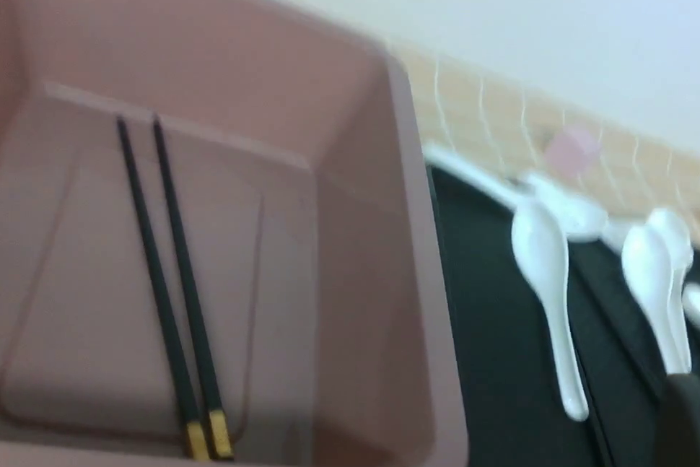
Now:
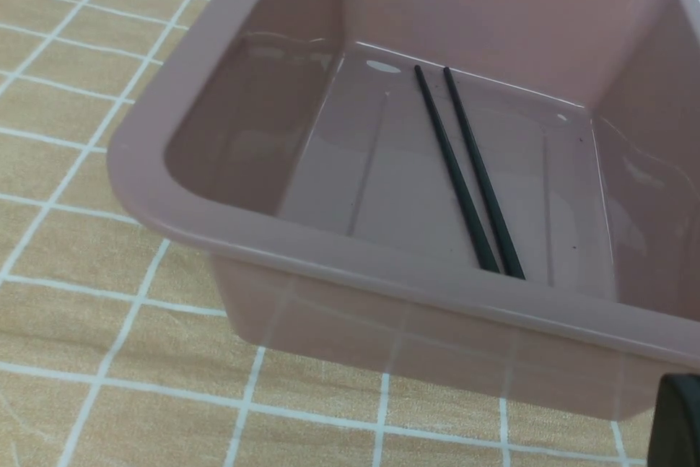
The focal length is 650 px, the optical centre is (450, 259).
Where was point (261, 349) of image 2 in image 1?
out of view
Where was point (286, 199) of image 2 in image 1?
out of view
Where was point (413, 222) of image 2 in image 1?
[93, 318]
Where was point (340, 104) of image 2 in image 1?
[17, 172]
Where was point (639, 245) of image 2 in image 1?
[338, 328]
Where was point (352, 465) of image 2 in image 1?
out of view
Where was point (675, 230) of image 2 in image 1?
[363, 323]
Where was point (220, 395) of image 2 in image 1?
out of view
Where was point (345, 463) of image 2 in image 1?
out of view
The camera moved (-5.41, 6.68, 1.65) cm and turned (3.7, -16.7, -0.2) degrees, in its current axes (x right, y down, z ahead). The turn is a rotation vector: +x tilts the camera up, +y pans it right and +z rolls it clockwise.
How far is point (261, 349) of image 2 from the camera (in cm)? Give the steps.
In image 1: out of view, so can't triangulate
Depth ~ 25.1 cm
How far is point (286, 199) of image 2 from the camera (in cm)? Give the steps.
In image 1: out of view, so can't triangulate
Depth ~ 30.9 cm
